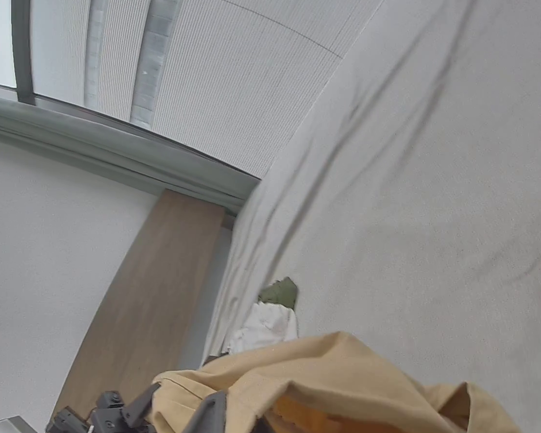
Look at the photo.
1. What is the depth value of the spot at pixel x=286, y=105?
approximately 45.8 inches
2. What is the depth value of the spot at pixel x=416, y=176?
approximately 13.0 inches
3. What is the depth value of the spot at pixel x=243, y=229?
approximately 46.2 inches
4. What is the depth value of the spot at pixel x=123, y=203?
approximately 50.8 inches
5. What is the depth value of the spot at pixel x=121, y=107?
approximately 47.8 inches
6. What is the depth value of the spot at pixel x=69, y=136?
approximately 43.6 inches
